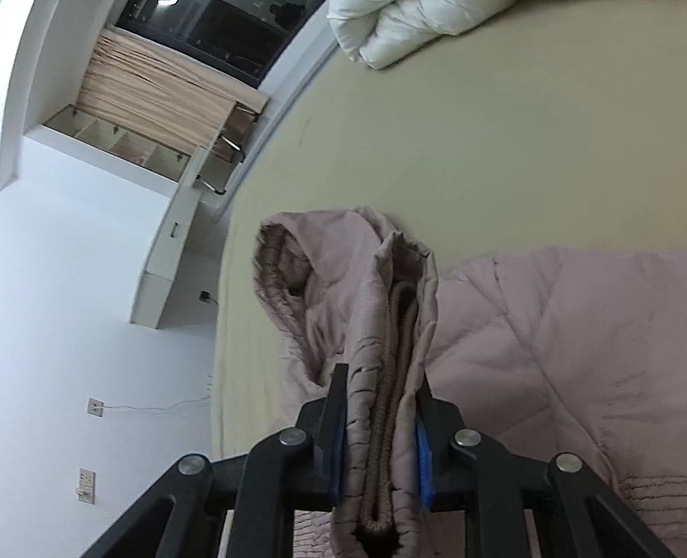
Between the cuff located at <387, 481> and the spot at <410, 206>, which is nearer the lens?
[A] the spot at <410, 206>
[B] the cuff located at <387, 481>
B
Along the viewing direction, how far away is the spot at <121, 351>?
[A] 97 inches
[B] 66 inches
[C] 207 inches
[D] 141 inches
B
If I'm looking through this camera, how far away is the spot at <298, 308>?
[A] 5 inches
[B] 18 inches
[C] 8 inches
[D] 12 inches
B
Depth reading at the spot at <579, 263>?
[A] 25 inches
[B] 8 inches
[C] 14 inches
B
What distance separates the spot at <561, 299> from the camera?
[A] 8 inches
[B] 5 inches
A
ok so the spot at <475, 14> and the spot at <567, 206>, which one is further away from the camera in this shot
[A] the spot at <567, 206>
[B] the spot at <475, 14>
B
